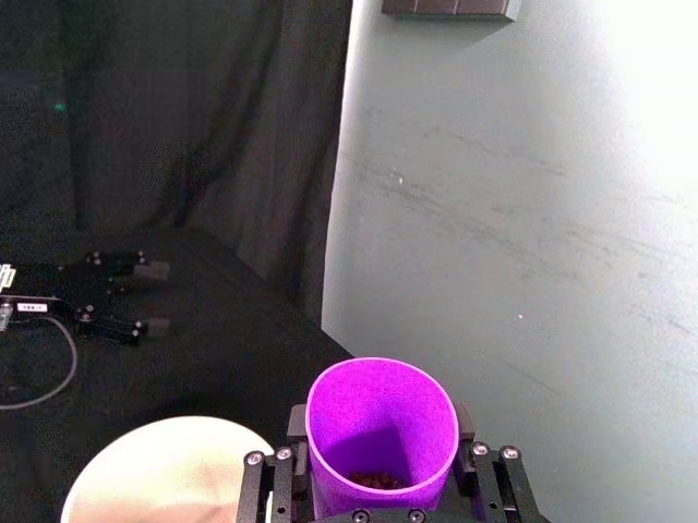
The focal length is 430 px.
Find the distance between the spot at (x=377, y=325) and the camera.

Roughly 96.7cm.

Less than 30cm from the camera: is that where the cup @ (x=381, y=429) is?

Yes.

In terms of distance to the camera, which is greater: the bowl @ (x=163, y=470) or the spot at (x=411, y=386)?

My answer is the bowl @ (x=163, y=470).

Camera distance of the spot at (x=168, y=398)?

It's roughly 45.2cm from the lens.

Not the pixel distance, the real one: how far is the bowl @ (x=163, y=470) from the cup @ (x=381, y=429)?

It comes to 23.9cm.

hey which is further back, the spot at (x=365, y=369) or the spot at (x=458, y=234)

The spot at (x=458, y=234) is further away.

At what distance from the camera does the spot at (x=38, y=425) appear?

38.5cm or so.

Compute the depth of the spot at (x=329, y=357) in camera coordinates.

Maybe 56.5cm.

